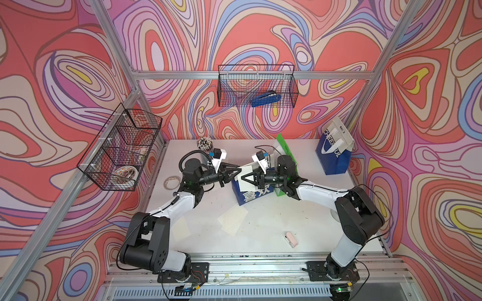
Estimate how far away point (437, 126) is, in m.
0.626
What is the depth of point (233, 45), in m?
0.837
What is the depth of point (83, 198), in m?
0.657
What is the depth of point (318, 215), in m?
0.908
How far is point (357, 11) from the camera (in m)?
0.738
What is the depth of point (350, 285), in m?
0.722
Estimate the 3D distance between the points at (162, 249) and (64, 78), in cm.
61.1
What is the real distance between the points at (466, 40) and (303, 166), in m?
0.738
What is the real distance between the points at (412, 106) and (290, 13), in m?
0.612
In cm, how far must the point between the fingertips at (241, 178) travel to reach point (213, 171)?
13.2
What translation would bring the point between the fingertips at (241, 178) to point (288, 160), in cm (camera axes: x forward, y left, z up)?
-9.6, -18.0, 7.9
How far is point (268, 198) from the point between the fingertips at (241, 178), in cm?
23.4
